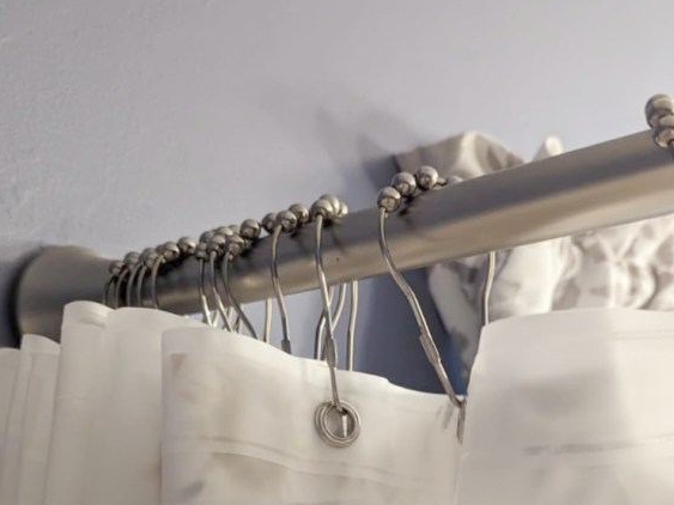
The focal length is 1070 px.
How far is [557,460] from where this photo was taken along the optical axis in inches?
15.2

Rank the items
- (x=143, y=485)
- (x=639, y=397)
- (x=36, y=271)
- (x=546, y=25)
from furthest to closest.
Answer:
(x=546, y=25), (x=36, y=271), (x=143, y=485), (x=639, y=397)

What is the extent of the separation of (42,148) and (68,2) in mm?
107

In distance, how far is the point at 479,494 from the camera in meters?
0.39

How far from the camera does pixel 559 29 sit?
1.14m

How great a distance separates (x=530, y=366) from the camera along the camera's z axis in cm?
40

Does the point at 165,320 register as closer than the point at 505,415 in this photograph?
No

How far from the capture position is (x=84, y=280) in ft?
1.95

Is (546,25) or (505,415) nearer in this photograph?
(505,415)

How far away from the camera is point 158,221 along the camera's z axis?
2.32 ft

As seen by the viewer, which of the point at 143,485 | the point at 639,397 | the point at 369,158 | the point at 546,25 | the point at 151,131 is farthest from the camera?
the point at 546,25

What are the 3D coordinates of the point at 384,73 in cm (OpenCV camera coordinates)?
(4, -15, 92)

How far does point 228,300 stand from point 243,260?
0.02 metres

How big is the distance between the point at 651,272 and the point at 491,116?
21 centimetres

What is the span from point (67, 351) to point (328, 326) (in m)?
0.12

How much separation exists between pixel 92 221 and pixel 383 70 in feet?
1.13

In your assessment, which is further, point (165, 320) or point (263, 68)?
point (263, 68)

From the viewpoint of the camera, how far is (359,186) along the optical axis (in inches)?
34.0

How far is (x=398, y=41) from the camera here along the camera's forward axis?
94cm

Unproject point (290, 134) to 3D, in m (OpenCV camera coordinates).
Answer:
(-0.04, -0.09, 0.82)

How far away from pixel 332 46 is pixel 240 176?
17 centimetres

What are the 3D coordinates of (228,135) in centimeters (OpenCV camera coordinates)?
(-8, -8, 77)

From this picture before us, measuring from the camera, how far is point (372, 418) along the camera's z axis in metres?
0.47
